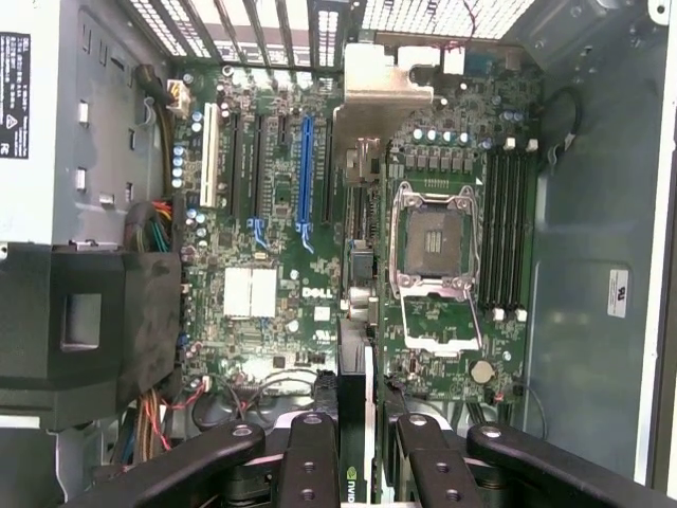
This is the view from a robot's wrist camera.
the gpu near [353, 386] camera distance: 13 cm
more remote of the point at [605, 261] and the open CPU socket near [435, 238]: the open CPU socket near [435, 238]
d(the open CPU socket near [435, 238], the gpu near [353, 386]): 26 cm
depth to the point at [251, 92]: 36 cm
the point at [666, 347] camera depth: 23 cm
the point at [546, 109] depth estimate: 36 cm
